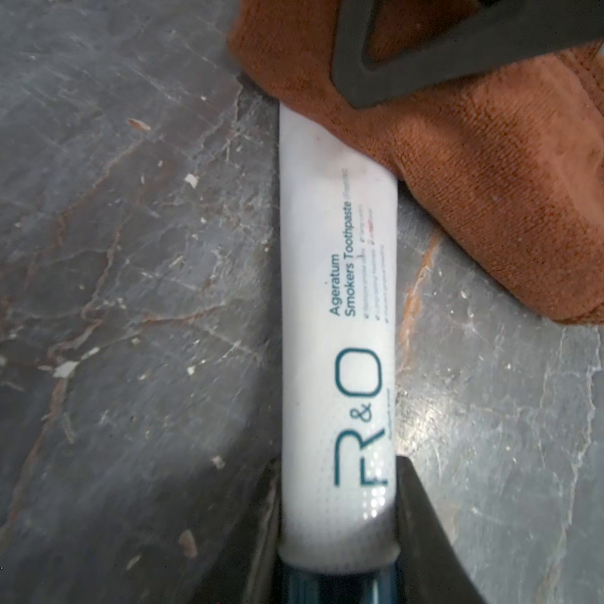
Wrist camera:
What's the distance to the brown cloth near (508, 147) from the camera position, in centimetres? 11.1
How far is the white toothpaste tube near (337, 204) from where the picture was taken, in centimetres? 10.7
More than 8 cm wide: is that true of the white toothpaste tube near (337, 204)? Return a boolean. false
